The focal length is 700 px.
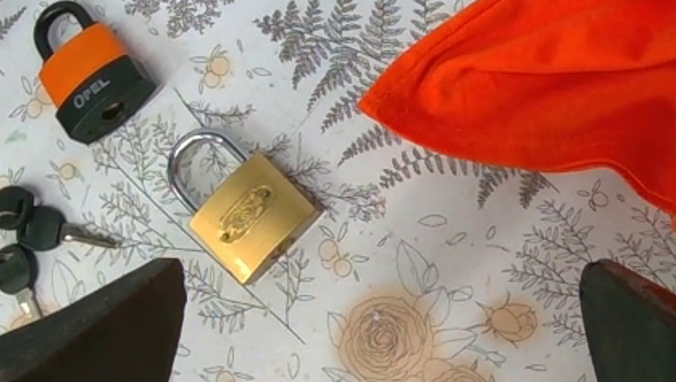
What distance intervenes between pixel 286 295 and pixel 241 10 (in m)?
0.141

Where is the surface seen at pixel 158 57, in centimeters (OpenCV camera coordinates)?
(-8.8, -6.7, 35.4)

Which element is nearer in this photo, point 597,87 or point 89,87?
point 597,87

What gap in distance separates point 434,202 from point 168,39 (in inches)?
6.16

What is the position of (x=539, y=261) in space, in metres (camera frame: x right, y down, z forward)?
(0.088, 0.031, 0.298)

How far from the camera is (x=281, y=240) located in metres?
0.311

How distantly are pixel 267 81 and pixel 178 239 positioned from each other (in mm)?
87

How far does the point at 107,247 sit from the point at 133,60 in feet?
0.300

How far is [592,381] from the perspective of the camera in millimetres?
286

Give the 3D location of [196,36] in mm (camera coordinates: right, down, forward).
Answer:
(-69, -77, 350)

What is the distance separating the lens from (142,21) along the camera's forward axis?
0.358 m

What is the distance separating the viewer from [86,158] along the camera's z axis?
0.357 metres

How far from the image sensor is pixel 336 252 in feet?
1.050

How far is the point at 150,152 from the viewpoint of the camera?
1.144 ft

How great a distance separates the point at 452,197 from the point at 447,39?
0.070 metres

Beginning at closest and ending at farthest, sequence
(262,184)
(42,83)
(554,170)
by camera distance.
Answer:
(554,170) → (262,184) → (42,83)

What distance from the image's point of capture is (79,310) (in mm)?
115

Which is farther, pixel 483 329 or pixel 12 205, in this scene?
pixel 12 205

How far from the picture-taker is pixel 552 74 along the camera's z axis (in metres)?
0.296

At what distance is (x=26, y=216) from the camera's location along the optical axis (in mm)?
353

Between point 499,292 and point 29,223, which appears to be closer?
point 499,292

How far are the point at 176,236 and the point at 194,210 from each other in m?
0.021

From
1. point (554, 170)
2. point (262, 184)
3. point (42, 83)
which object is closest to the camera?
point (554, 170)
